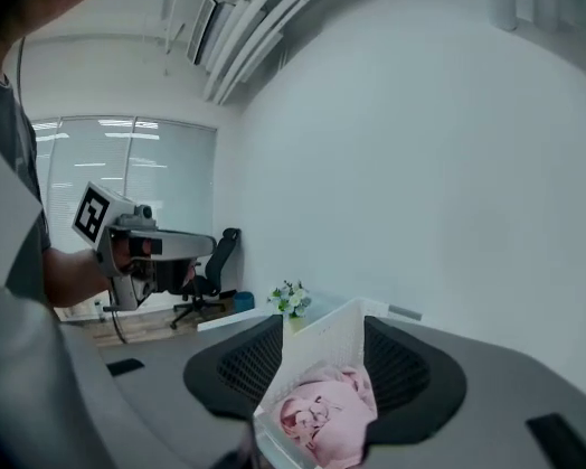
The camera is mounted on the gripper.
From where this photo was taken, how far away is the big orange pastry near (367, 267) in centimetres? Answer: Can't see any big orange pastry
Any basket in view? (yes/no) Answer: Yes
